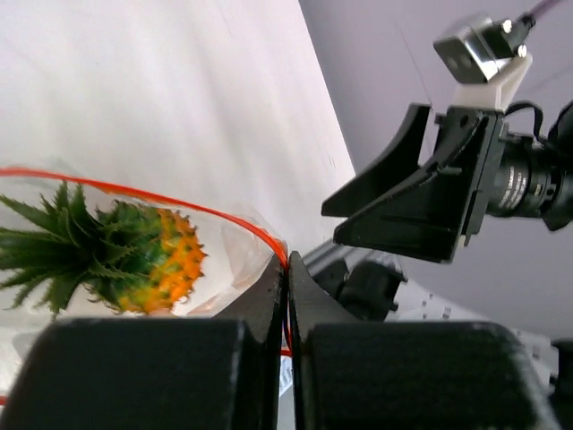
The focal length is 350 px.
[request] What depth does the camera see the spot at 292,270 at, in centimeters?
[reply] about 12.1 cm
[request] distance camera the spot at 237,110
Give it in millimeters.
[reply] about 521 mm
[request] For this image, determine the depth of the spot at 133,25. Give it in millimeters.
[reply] about 428 mm
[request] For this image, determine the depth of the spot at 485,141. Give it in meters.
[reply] about 0.205 m
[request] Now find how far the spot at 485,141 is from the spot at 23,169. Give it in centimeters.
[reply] about 38.1 cm
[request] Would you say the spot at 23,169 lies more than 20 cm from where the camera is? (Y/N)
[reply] Y
